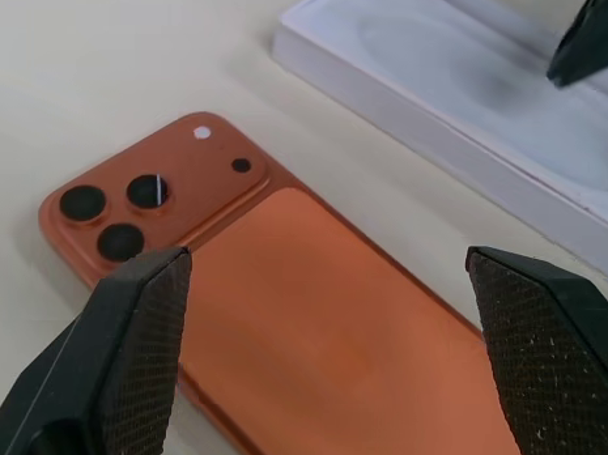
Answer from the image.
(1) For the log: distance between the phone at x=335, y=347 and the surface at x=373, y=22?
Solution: 174 mm
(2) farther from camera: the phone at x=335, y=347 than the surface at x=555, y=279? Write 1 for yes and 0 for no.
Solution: 1
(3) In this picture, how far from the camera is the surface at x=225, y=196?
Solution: 171 mm
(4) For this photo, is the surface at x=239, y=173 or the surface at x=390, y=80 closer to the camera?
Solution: The surface at x=239, y=173
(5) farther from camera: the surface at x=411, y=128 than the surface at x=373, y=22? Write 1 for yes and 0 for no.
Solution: 0
